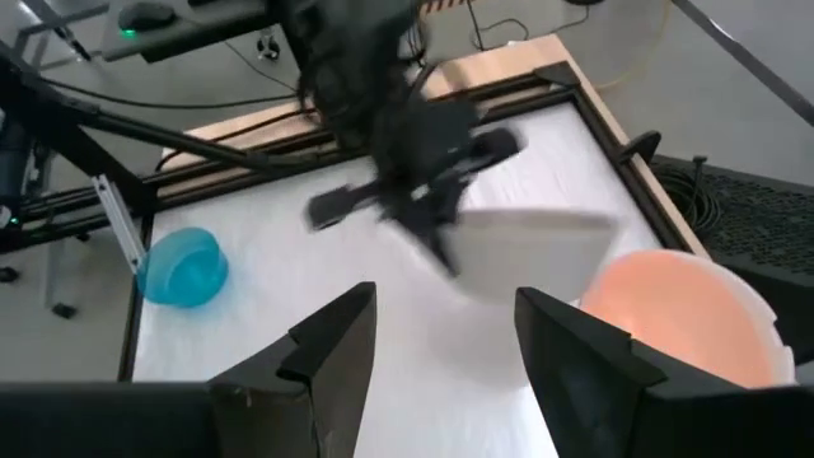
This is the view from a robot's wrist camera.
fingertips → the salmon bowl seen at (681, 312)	42.9 centimeters
